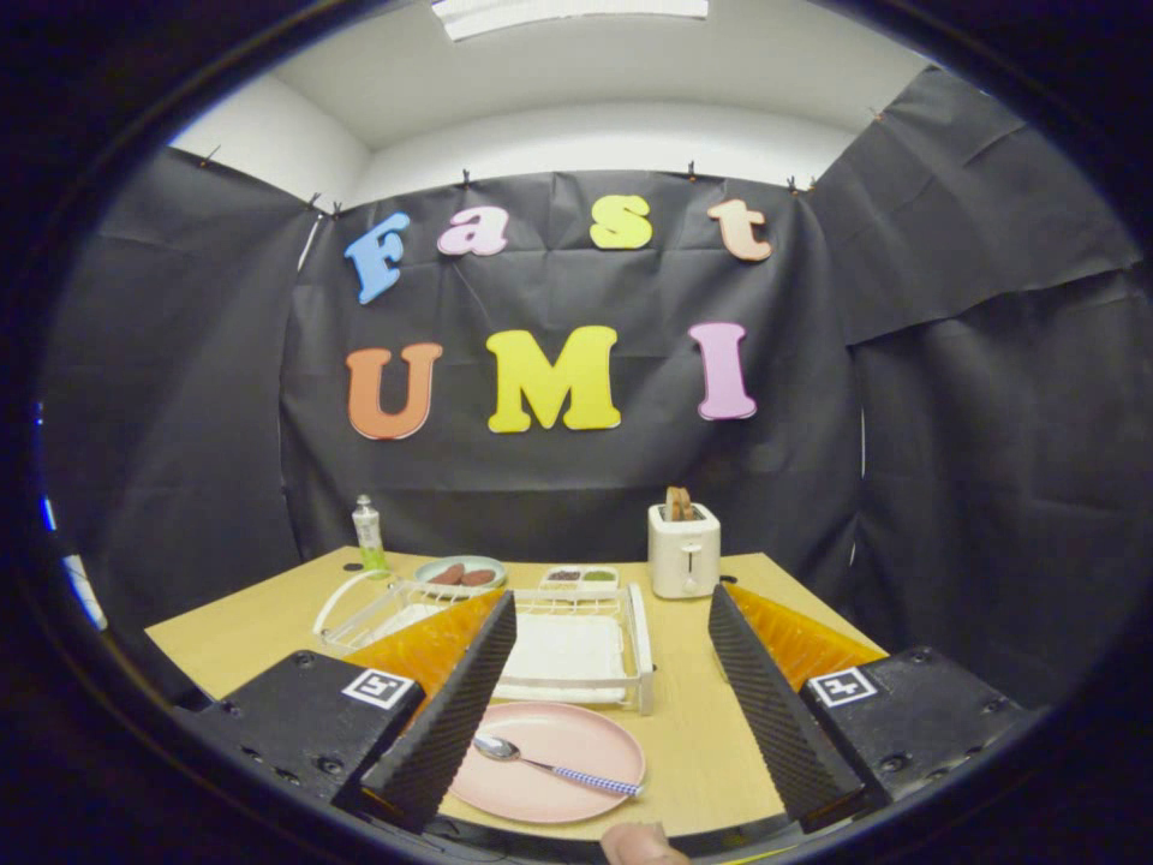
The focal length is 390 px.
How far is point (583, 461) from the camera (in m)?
0.983
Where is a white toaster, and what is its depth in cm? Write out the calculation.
Pixel: (682, 542)
Edges: (648, 552), (719, 550)
Size in the image = sqrt((719 - 648)^2 + (552 - 550)^2) = 71 px
Actual size: about 13.1 cm
Depth = focal length * actual size / size in the image = 390 * 13.1 / 71 = 72.0 cm
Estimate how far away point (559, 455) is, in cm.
98.0
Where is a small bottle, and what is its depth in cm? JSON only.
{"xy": [368, 520], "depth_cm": 67.5}
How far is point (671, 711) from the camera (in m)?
0.330
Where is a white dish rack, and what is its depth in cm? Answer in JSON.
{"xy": [581, 656], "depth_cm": 46.1}
